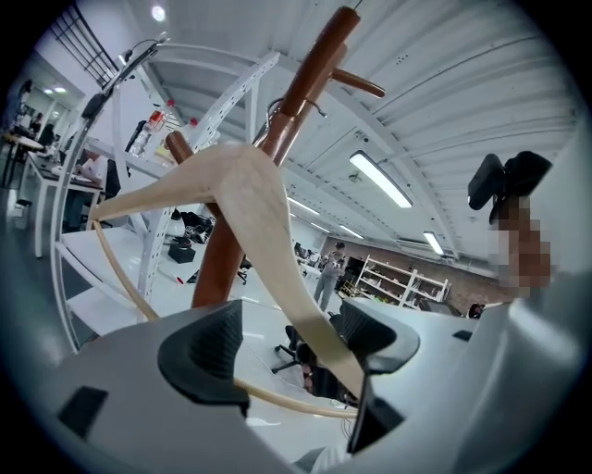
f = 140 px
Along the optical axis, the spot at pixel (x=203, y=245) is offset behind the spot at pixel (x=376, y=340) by 101.0 centimeters.
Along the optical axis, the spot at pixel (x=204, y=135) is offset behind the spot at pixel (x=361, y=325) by 18.3 centimeters.
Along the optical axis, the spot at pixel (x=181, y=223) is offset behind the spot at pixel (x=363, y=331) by 73.2 centimeters.
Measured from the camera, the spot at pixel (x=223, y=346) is 7.7 centimeters away.
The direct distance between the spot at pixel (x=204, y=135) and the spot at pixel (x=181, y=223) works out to 80.0 centimeters.
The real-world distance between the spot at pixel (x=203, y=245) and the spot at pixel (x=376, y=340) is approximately 131.0 centimeters.
